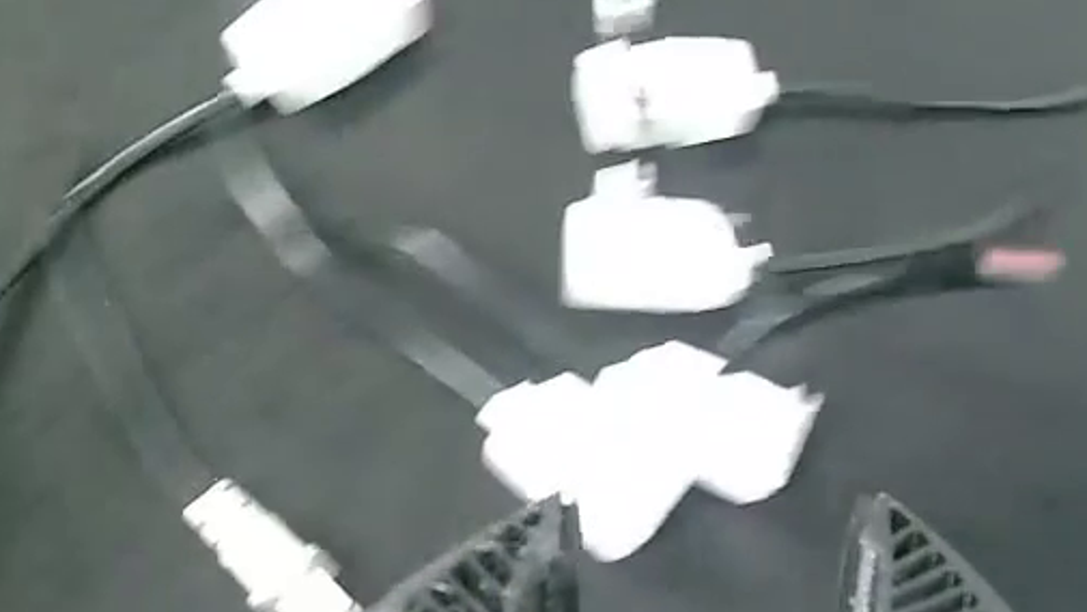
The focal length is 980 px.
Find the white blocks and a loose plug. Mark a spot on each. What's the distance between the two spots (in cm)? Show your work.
White blocks: at (648, 253), depth ≈ 29.5 cm
Loose plug: at (267, 554), depth ≈ 26.6 cm
Gap across the image ≈ 13.4 cm
Depth gap = 29.5 − 26.6 = 2.9 cm
Distance = √(gap across the image² + depth gap²) = √(13.4² + 2.9²) = 13.7 cm
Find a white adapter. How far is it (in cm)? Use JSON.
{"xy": [321, 22], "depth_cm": 29.9}
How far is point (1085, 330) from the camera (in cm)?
31.9
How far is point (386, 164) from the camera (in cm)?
30.1
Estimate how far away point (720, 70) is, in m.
0.319
